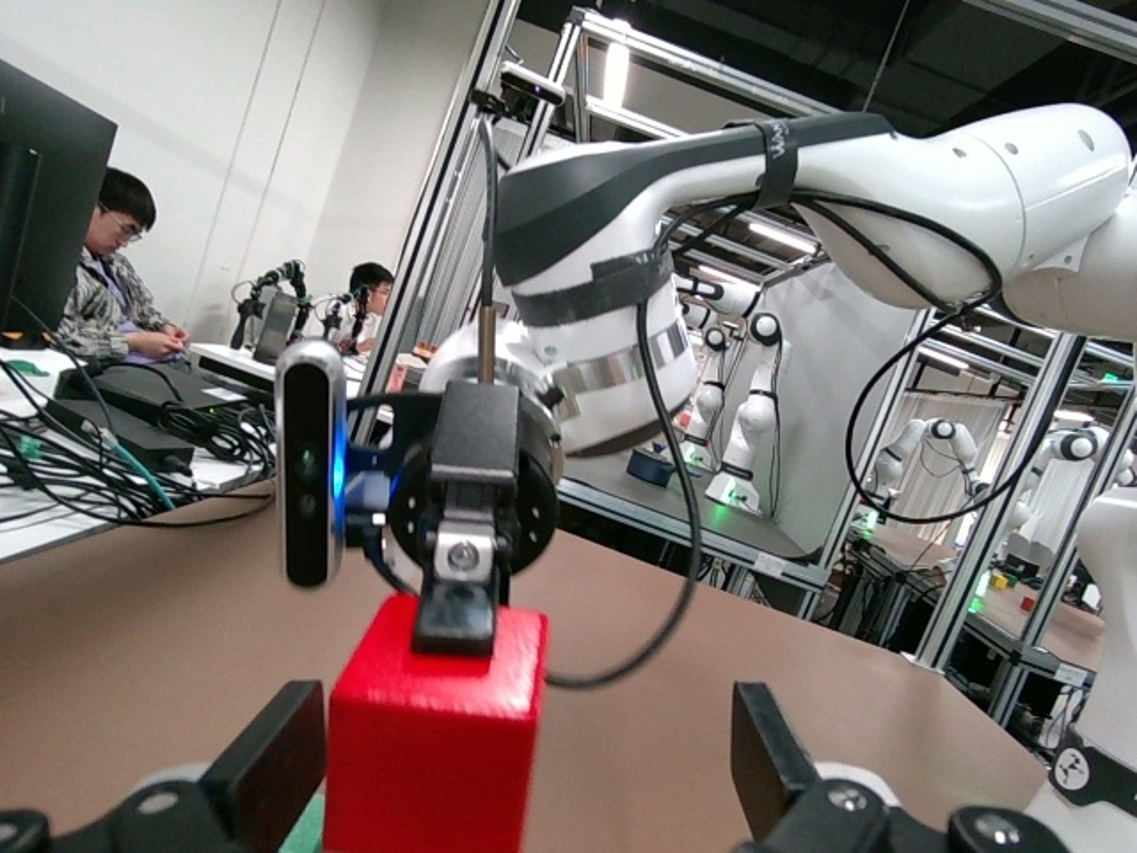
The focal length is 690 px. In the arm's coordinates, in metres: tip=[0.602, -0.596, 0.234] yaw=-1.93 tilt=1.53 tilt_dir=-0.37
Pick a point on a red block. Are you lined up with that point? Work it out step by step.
Red block: at (432, 736)
Where the gripper would land if it went straight down: (505, 763)
Error right in the picture ≈ -0.018 m
Error up in the picture ≈ 0.004 m
Picture right, in the arm's axes = (cos(yaw), sin(yaw)) = (cos(-1.93), sin(-1.93)) = (-0.352, -0.936)
Picture up, in the arm's axes = (-sin(yaw), cos(yaw)) = (0.936, -0.352)
Move = error right × picture right + error up × picture up = -0.018 × (-0.352, -0.936) + 0.004 × (0.936, -0.352) = (0.010, 0.015) m
Target = tip + move = (0.602, -0.596) + (0.010, 0.015) = (0.612, -0.581) m
Distance to move = √(0.010² + 0.015²) = 0.018 m
Lined up (within 0.02 m)? 0.018 < 0.02, so yes
